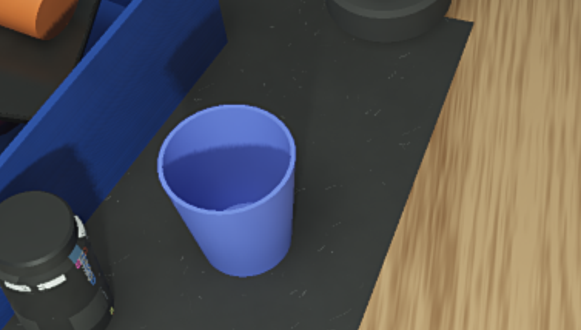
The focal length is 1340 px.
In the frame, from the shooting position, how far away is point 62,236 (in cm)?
85.3

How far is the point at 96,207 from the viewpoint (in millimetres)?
1000

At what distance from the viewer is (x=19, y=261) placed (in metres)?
0.845

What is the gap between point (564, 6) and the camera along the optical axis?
1.071 m

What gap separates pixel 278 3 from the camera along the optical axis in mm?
1108
